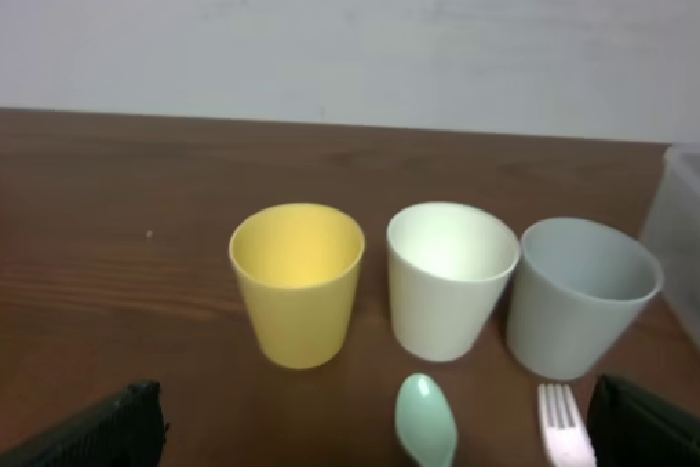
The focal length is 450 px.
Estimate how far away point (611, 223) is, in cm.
43.6
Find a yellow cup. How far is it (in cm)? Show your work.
Pixel: (298, 241)
Edges: (273, 360), (305, 204)
Apparent size = sqrt((305 - 273)^2 + (360 - 204)^2) = 159 px
Physical size ≈ 9.9 cm
Distance = focal length * physical size / apparent size = 450 * 9.9 / 159 = 28.0 cm
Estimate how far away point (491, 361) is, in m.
0.297
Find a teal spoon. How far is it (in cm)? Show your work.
Pixel: (423, 413)
Edges: (397, 431), (456, 431)
Apparent size = 456 - 397 = 59 px
Physical size ≈ 3.3 cm
Distance = focal length * physical size / apparent size = 450 * 3.3 / 59 = 25.2 cm
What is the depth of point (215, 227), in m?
0.398
